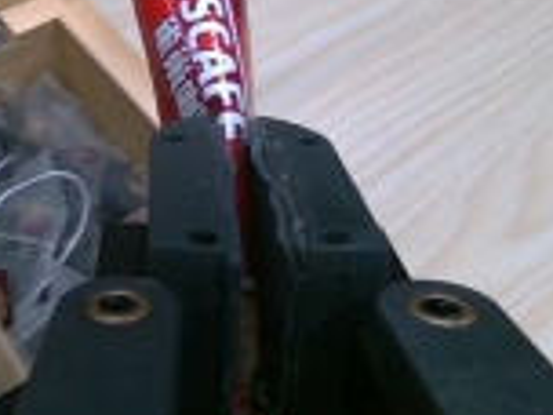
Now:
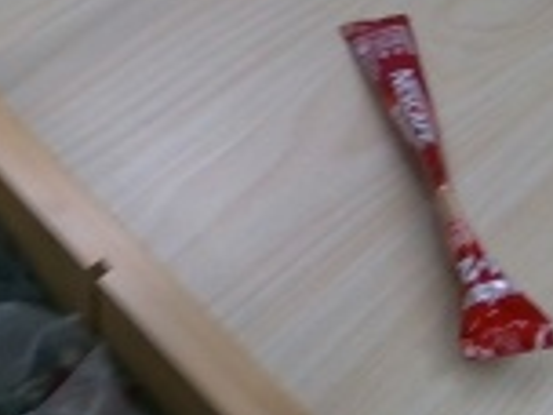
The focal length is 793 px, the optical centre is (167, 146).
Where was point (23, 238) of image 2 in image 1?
hidden
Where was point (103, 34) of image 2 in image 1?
[279, 98]
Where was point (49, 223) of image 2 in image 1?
hidden
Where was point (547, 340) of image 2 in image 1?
out of view
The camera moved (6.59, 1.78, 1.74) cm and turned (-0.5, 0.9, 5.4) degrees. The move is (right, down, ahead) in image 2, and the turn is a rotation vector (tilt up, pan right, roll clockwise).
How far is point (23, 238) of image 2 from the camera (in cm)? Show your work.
In image 1: hidden, so can't triangulate
Estimated depth ≈ 18.9 cm
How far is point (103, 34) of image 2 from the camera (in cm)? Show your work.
In image 1: (279, 98)
Lens distortion: small
Corrected for the turn = (279, 98) rotated by (0.5, -0.9, -5.4) degrees = (261, 81)
Shift in x = 261 - 103 = 158 px
Pixels from centre = 261 - 167 = 94 px
Depth = (focal length · move right - pixels from centre · move ahead) / shift = (793 · 6.59 - 94 · 1.74) / 158 = (5225.87 - 163.56) / 158 = 5062.31 / 158 = 32.0 cm
